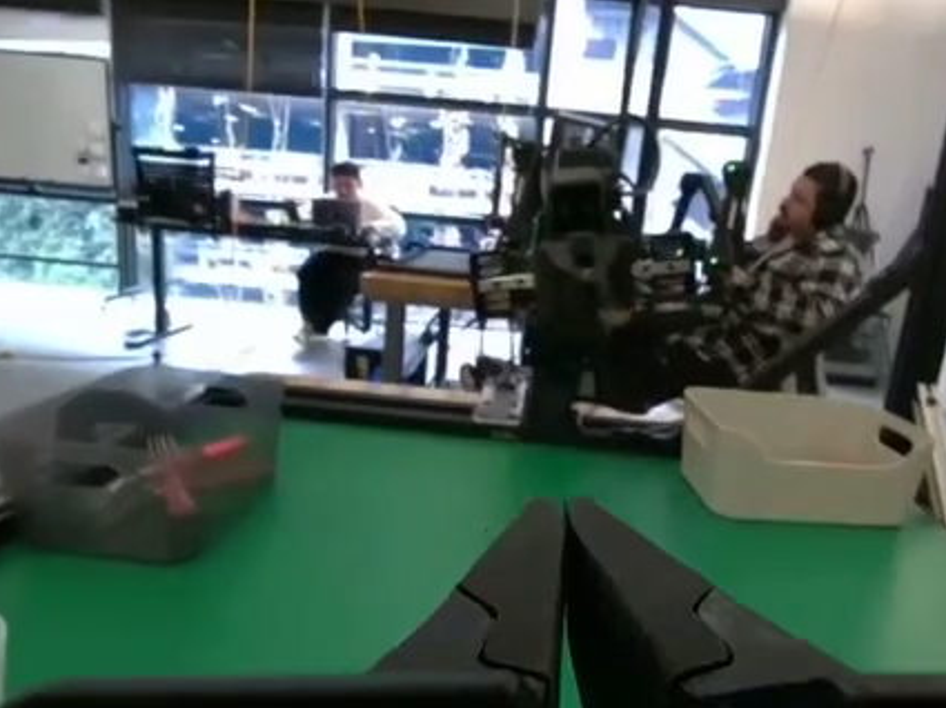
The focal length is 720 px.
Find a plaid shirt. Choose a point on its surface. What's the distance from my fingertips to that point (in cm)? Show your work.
Where the fingertips would meet: pixel (561, 532), depth ≈ 11.0 cm
Plaid shirt: pixel (791, 288), depth ≈ 239.1 cm
Forward = object depth − fingertip depth = 239.1 − 11.0 = 228.1 cm
Right of the fingertips ≈ 97.5 cm
Down from the fingertips ≈ -41.0 cm
Straight-line distance = √(forward² + right² + down²) = √(228.1² + 97.5² + (-41.0)²) = 251.4 cm
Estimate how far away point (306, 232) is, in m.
3.746
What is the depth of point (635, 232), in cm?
60.1
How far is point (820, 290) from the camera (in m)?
2.374
